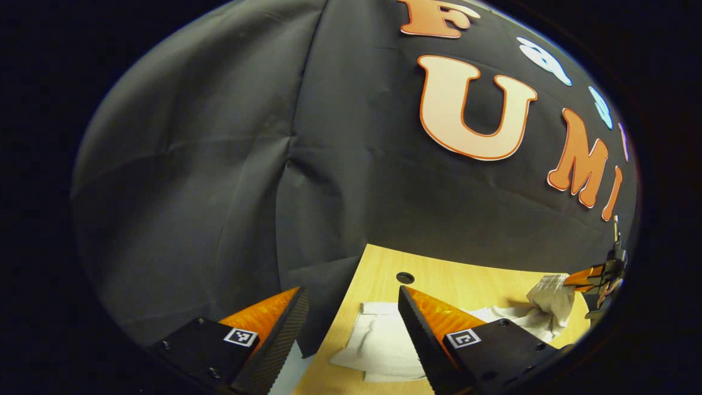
Using depth, how far is the surface at (x=435, y=328) from the surface at (x=429, y=299)? Roughly is fine. Use a full sentence.

Taking depth into account, the surface at (x=435, y=328) and the surface at (x=429, y=299) are 34 mm apart.

I want to know how far the surface at (x=440, y=344) is from the surface at (x=420, y=298). Roughly is fine. Use a full sentence.

Taking depth into account, the surface at (x=440, y=344) and the surface at (x=420, y=298) are 53 mm apart.

How far is the surface at (x=290, y=321) to the surface at (x=294, y=332)? Roughly is fine. Use a full sentence.

In the real scene, the surface at (x=290, y=321) and the surface at (x=294, y=332) are separated by 14 mm, point to point.

Distance of the surface at (x=435, y=328) from the lens? Roughly is fine. Use a full sentence.

The photo places the surface at (x=435, y=328) at a depth of 71 mm.

Compute the depth of the surface at (x=420, y=298) in camera coordinates. Roughly is fine. Use a full sentence.

The camera depth at the surface at (x=420, y=298) is 108 mm.

Looking at this photo, what's the depth of the surface at (x=296, y=315)? Roughly is fine. Use a full sentence.

Measured from the camera, the surface at (x=296, y=315) is 101 mm away.

Which lies at a shorter distance from the camera: the surface at (x=429, y=299) or the surface at (x=440, y=344)? Use a full sentence.

The surface at (x=429, y=299) and the surface at (x=440, y=344) differ in depth, and the closer of them is the surface at (x=440, y=344).

Depth to the surface at (x=290, y=321), please. Roughly is fine. Use a full sentence.

Relative to the camera, the surface at (x=290, y=321) sits at a depth of 89 mm.

